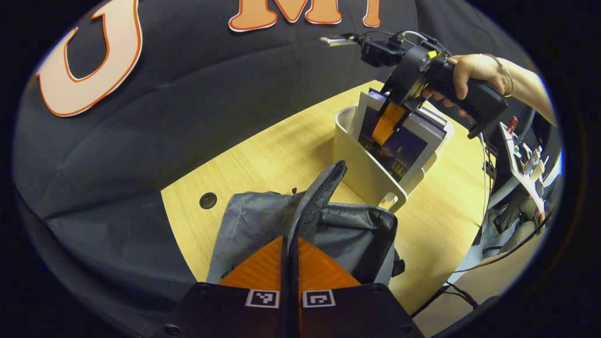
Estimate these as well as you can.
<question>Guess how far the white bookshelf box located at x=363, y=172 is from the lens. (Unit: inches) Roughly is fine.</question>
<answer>16 in</answer>
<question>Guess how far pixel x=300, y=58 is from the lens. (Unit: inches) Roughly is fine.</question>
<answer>18 in</answer>
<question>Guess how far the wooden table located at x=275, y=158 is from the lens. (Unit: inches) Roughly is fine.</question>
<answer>22 in</answer>
